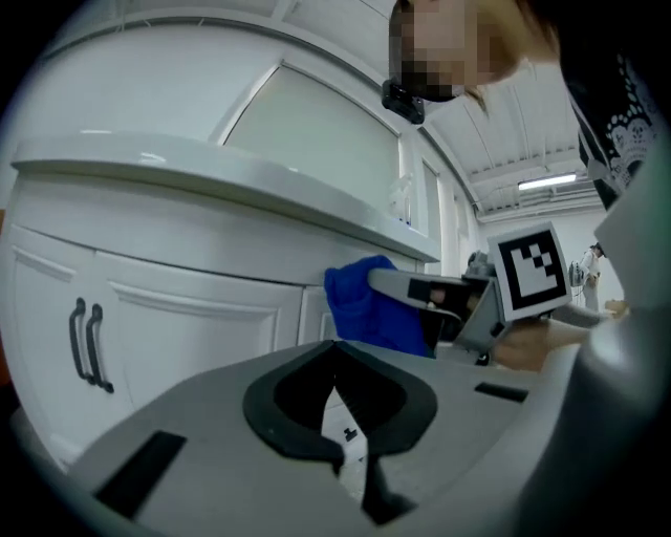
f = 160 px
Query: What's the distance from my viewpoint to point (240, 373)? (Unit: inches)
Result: Maybe 2.4in.
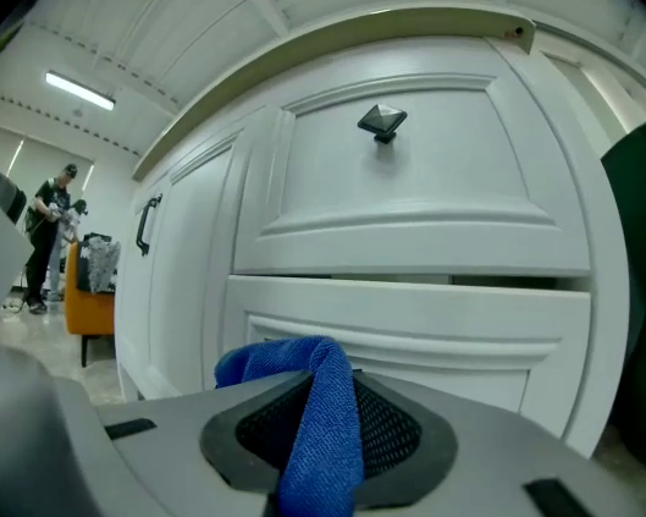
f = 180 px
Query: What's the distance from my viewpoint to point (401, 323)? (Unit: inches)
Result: Maybe 3.8in.
